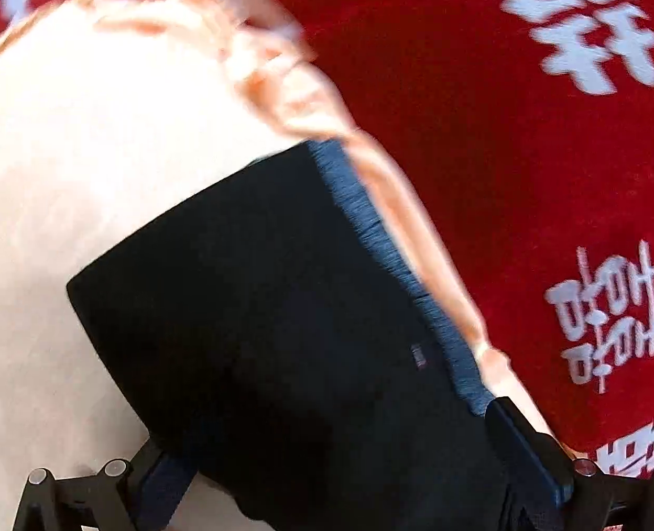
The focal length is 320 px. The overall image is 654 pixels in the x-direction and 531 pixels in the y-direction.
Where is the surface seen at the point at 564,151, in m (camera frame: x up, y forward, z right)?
(0.095, 0.187, 0.178)

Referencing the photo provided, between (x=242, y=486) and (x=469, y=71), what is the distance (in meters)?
0.30

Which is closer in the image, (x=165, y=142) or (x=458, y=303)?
(x=165, y=142)

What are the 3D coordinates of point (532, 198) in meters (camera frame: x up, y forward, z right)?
(0.059, 0.219, 0.164)

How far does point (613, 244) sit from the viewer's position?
0.707ft

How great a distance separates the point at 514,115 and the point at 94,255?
271mm

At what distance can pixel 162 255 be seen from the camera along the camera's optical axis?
0.14m

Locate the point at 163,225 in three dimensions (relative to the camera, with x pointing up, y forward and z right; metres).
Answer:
(0.021, 0.143, -0.080)

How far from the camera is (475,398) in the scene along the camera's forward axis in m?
0.26

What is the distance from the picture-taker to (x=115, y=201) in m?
0.13

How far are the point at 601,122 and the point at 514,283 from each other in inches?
6.92

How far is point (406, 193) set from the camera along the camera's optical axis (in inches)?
10.07

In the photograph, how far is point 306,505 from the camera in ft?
0.47

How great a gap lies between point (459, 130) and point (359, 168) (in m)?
0.09

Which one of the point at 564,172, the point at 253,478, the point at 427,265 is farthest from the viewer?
the point at 427,265

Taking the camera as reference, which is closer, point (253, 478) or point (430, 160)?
point (253, 478)

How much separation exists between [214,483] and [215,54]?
27.4 cm

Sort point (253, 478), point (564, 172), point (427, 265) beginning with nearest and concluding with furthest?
point (253, 478)
point (564, 172)
point (427, 265)

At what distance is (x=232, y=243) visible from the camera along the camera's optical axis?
6.51 inches

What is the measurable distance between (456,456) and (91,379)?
27.6 centimetres

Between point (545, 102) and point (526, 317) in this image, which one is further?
point (526, 317)

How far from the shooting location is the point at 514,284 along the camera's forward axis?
275 millimetres

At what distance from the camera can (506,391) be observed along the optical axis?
31.7 centimetres
